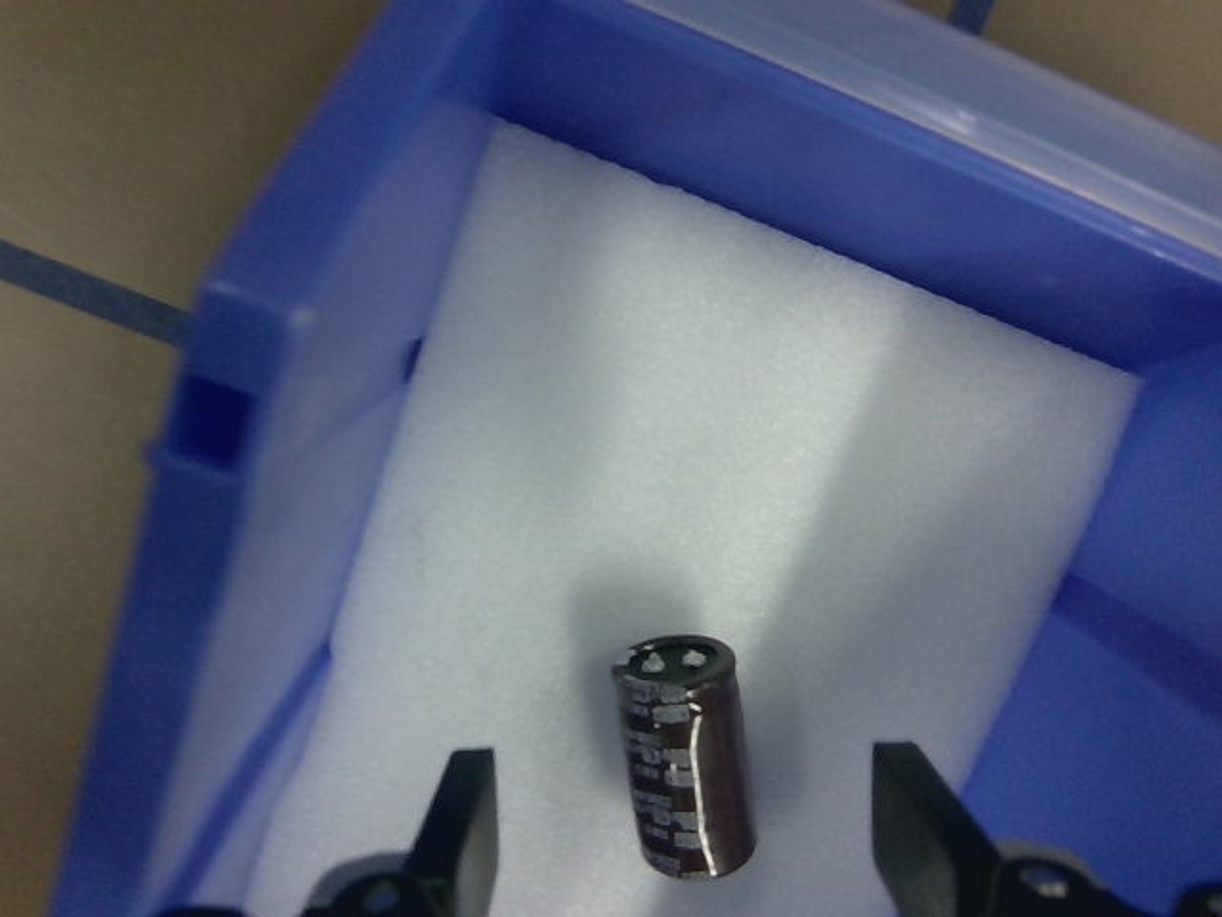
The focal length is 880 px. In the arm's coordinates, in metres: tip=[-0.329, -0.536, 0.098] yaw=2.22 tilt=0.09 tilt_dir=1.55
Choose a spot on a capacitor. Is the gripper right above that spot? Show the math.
Capacitor: at (676, 682)
Going straight down, the gripper lands at: (641, 636)
Error right in the image ≈ 0.007 m
Error up in the image ≈ -0.005 m
Image right, in the arm's axes = (cos(yaw), sin(yaw)) = (cos(2.22), sin(2.22)) = (-0.605, 0.797)
Image up, in the arm's axes = (-sin(yaw), cos(yaw)) = (-0.797, -0.605)
Move = error right · image right + error up · image up = 0.007 · (-0.605, 0.797) + (-0.005) · (-0.797, -0.605) = (0.000, 0.009) m
Goal = tip + move = (-0.329, -0.536) + (0.000, 0.009) = (-0.329, -0.527) m
Distance to move = √(0.000² + 0.009²) = 0.009 m
Lined up (within 0.02 m)? 0.009 < 0.02, so yes
